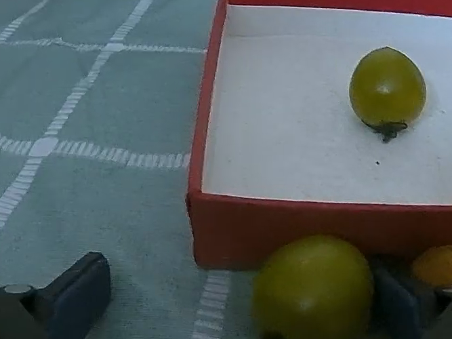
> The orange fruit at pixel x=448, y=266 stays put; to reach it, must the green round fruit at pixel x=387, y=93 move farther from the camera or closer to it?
closer
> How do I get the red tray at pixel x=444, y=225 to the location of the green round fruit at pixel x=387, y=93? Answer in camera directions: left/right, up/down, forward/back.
left: 0.1 cm / up: 4.7 cm / forward: 6.3 cm
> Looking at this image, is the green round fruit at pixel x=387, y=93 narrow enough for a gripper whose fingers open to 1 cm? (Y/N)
N
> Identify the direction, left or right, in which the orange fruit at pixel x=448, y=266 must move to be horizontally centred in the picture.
left
